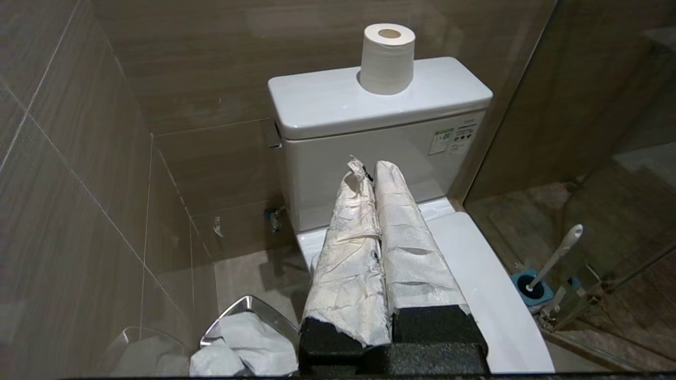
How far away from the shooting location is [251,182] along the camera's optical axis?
3.295 ft

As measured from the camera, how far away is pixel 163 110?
745 mm

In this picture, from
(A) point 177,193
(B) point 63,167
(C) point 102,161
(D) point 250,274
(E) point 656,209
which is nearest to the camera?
(B) point 63,167

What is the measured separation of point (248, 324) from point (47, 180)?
0.554m

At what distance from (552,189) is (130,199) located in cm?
103.1

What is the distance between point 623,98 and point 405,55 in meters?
0.544

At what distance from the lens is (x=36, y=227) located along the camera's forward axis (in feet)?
1.032

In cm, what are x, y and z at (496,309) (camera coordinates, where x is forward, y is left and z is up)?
(67.2, -31.7, -22.5)

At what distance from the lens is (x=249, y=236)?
1.196 metres

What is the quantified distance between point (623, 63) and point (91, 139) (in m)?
1.043

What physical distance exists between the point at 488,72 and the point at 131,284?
38.64 inches

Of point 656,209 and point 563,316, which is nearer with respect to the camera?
point 656,209

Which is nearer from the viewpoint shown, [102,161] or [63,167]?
[63,167]

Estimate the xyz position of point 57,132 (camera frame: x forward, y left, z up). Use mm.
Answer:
(383, 314, 72)

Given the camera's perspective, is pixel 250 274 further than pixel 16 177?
Yes

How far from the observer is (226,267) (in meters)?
1.244

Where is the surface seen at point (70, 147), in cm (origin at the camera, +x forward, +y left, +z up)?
(40.2, 31.4, 5.7)

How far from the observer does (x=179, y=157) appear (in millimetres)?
854

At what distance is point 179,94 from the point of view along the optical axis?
730 millimetres

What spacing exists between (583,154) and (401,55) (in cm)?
59.6

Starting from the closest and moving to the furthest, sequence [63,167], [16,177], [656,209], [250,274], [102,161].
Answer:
[16,177]
[63,167]
[102,161]
[656,209]
[250,274]

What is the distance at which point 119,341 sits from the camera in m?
0.429

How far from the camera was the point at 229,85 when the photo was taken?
75.2 centimetres
